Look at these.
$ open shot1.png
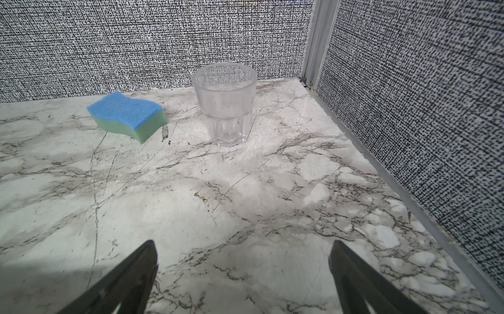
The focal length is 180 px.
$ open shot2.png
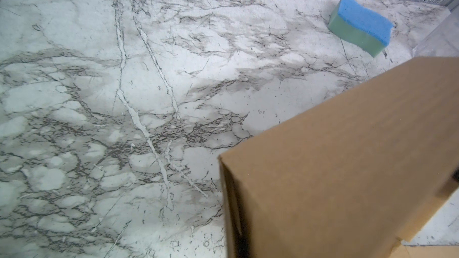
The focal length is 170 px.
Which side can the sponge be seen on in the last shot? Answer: right
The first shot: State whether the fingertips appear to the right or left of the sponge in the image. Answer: right
